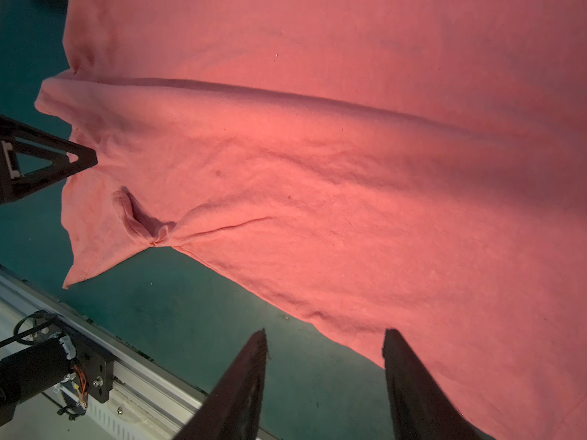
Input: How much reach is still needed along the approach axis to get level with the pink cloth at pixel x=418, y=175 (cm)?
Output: 11.6 cm.
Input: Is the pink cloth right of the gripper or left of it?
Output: Right.
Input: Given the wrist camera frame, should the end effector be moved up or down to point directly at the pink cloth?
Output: Up.
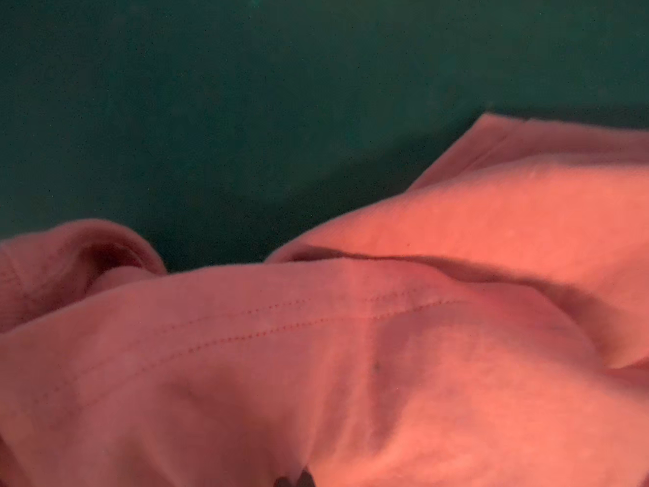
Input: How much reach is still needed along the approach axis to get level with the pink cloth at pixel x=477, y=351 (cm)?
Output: 2.0 cm.
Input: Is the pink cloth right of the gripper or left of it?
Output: Right.
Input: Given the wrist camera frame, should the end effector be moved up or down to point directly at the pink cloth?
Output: Up.
